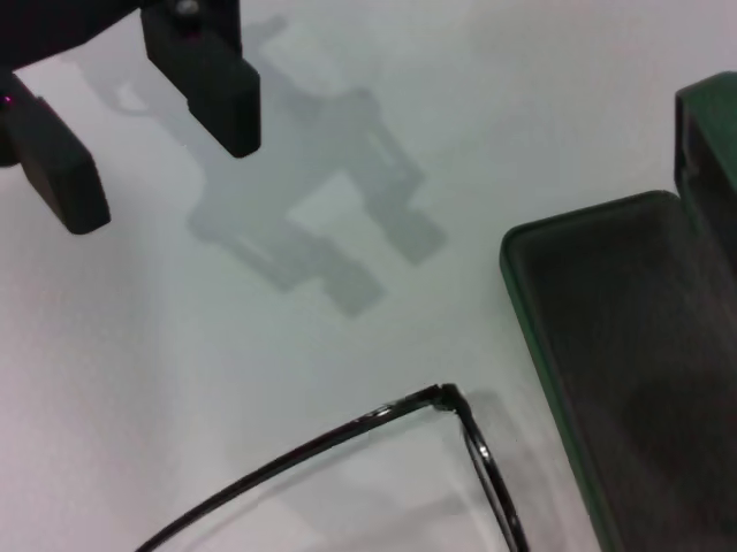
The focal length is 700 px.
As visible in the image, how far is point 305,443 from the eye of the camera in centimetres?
24.7

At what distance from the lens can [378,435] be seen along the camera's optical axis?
0.246m

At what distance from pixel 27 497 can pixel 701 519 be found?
22.6 cm

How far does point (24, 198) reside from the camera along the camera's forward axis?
0.294 m

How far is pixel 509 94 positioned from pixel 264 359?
0.151 meters

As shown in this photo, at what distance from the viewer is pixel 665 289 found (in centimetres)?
25.0

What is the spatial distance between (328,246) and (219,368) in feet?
0.205

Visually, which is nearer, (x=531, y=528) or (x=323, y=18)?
(x=531, y=528)

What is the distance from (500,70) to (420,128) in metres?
0.044

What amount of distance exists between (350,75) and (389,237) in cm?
8.1

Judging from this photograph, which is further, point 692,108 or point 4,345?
point 4,345

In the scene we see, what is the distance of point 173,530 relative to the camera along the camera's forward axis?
9.28 inches

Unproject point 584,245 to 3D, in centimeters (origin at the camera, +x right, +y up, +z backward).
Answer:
(7.7, 1.2, -25.8)

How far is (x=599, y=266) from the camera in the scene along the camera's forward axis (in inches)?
10.03

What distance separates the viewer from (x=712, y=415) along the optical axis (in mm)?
233

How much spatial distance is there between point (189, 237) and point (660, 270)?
0.590 feet

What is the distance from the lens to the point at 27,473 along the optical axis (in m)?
0.249

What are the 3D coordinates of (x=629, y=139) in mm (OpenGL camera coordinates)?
(102, 56, -284)

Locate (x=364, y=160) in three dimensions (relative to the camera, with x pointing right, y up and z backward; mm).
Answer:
(-5, 49, -289)

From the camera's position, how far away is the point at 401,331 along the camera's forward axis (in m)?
0.260
